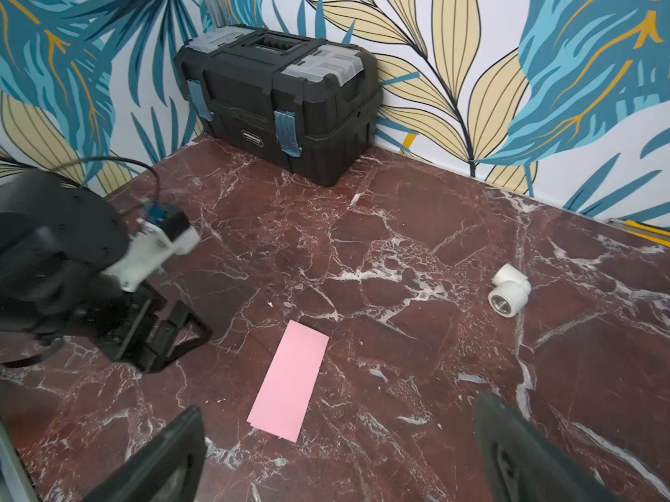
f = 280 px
What distance separates the point at x=452, y=371 from the paper at x=289, y=380 in meters?
Roughly 0.207 m.
Let me know the depth of the paper at x=289, y=380. Measure in meters.
Roughly 0.365 m.
Report the depth value at the point at x=452, y=371. Measure in meters.
Roughly 0.354 m.
How far off is the point at x=137, y=142 from whoever took this picture in meters?
Roughly 0.681 m.
Measure the point at x=183, y=42 to the point at x=289, y=303, straight line. Measure in meters.
Roughly 0.654 m.
